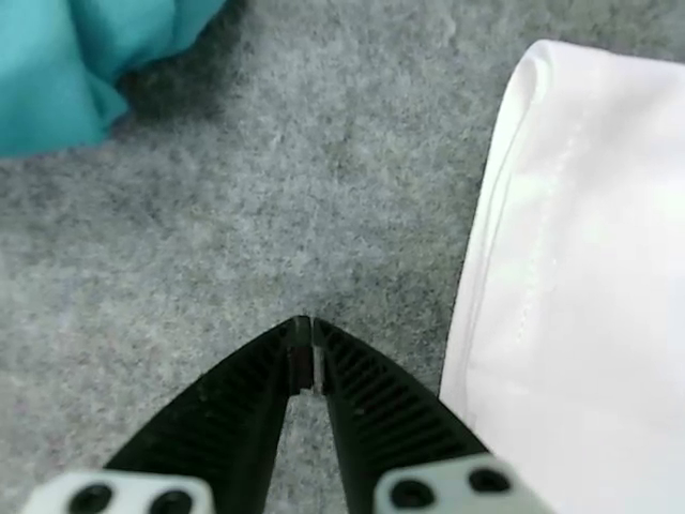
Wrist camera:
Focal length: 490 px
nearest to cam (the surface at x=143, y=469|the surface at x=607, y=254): the surface at x=143, y=469
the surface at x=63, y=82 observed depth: 85 mm
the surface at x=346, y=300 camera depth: 133 mm
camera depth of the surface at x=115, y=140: 125 mm
